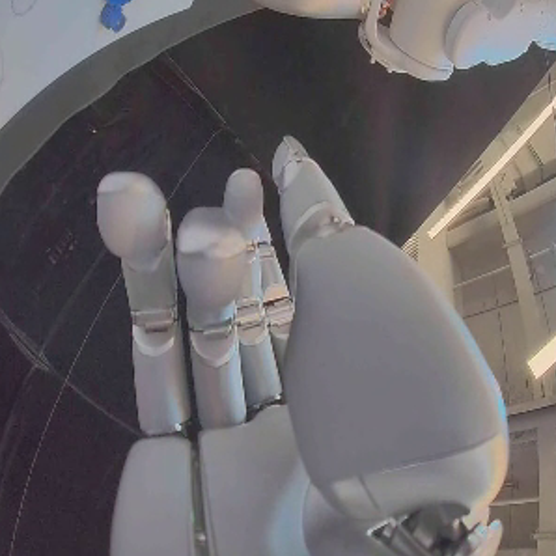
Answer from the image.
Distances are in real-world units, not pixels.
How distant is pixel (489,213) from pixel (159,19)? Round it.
3.48 m
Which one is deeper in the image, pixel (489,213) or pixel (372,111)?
pixel (489,213)
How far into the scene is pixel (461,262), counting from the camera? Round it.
2.67 m
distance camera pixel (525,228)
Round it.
1.95 m
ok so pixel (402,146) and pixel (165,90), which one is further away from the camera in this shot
pixel (402,146)
